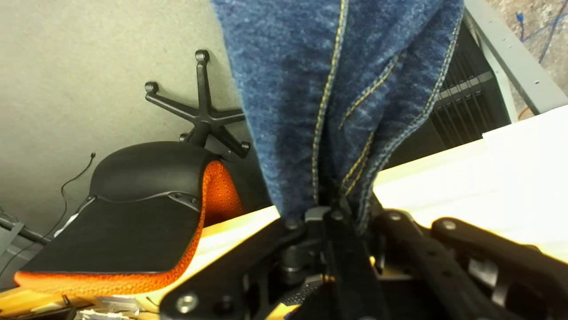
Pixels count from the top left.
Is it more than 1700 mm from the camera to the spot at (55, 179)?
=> yes
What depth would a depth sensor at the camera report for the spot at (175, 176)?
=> 1027 mm
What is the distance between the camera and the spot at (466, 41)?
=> 990 mm
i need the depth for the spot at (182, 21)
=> 1302 mm
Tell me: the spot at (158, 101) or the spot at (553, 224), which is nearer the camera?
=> the spot at (553, 224)
